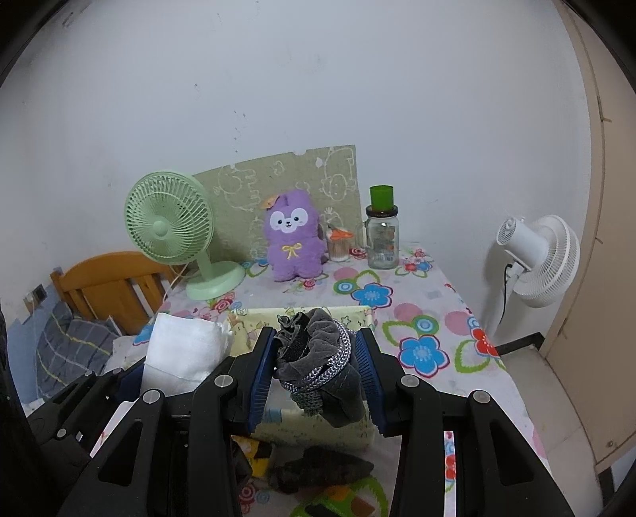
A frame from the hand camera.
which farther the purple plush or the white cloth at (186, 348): purple plush
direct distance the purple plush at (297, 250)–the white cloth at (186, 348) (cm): 43.8
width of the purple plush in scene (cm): 11.7
